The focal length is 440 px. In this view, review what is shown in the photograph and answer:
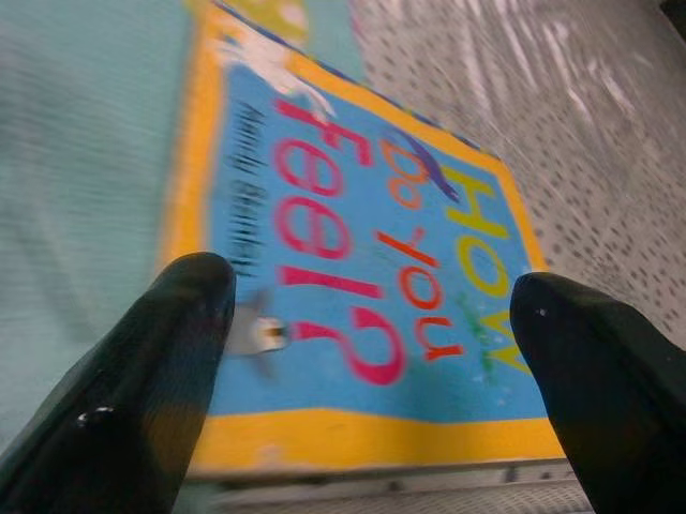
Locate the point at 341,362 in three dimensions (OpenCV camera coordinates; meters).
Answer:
(-0.002, 0.028, 0.117)

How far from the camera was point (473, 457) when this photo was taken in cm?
12.7

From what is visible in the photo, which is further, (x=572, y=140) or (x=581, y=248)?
(x=572, y=140)

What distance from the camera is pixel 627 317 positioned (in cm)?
7.3

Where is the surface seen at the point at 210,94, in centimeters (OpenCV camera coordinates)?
(-4.4, -5.3, 14.1)

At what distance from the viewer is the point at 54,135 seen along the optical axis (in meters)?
0.108

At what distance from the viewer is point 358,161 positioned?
0.168 metres

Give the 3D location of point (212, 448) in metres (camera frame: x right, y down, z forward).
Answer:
(-0.027, 0.039, 0.089)

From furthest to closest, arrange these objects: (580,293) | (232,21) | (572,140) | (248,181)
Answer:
1. (572,140)
2. (232,21)
3. (248,181)
4. (580,293)

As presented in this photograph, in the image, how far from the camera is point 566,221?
0.867ft

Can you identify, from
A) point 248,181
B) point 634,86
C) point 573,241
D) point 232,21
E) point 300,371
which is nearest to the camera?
point 300,371

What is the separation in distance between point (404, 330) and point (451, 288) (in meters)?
0.034

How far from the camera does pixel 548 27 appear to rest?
0.473 meters

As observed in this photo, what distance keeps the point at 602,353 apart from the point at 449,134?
185mm

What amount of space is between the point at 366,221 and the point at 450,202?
0.058 m

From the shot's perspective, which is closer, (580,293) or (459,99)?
(580,293)

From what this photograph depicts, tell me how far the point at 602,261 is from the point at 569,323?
0.718ft

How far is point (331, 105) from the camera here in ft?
0.583

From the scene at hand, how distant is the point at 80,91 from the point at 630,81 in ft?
2.131

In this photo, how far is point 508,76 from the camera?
33.3cm

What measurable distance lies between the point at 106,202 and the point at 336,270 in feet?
0.208

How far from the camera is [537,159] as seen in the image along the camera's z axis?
11.30 inches
